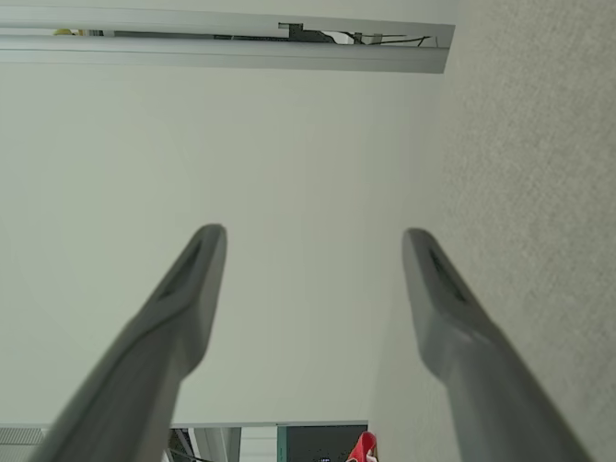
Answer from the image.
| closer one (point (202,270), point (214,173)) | point (202,270) |
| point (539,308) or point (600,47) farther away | point (539,308) |
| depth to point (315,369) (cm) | 114 |
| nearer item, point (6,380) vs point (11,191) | point (11,191) |
